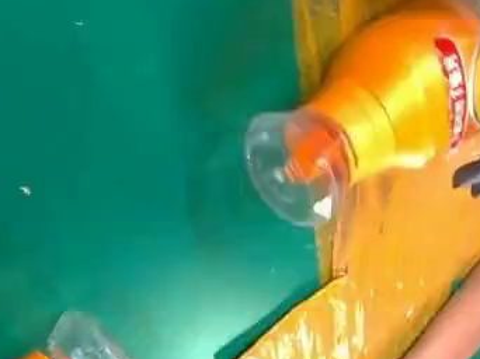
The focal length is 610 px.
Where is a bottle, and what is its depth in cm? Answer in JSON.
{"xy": [424, 77], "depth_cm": 30.6}
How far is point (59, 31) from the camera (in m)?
0.240
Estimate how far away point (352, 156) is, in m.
0.305
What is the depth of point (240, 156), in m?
0.338
